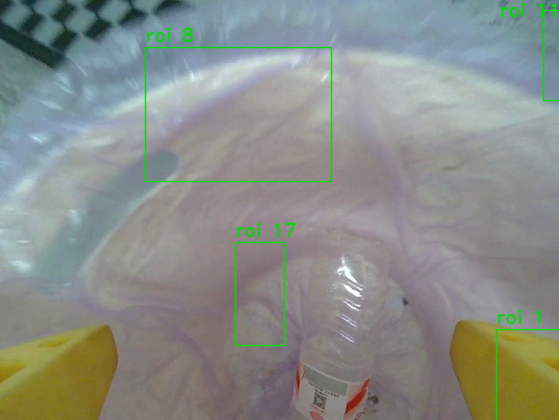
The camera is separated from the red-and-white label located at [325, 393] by 283 millimeters.
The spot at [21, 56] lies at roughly 576 millimeters from the camera.
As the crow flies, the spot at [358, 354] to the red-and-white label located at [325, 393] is 43 millimeters.
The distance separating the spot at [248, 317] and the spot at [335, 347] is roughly 135 millimeters.
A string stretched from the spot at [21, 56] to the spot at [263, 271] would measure 569 millimeters.
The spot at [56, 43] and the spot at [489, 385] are 659 millimeters apart.
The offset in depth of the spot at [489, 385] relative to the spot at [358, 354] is -202 millimeters.
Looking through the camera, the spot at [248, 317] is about 392 millimeters away.
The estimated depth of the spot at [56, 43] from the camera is 517 millimeters.
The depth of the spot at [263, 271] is 392 millimeters.
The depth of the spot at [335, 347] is 286 millimeters.
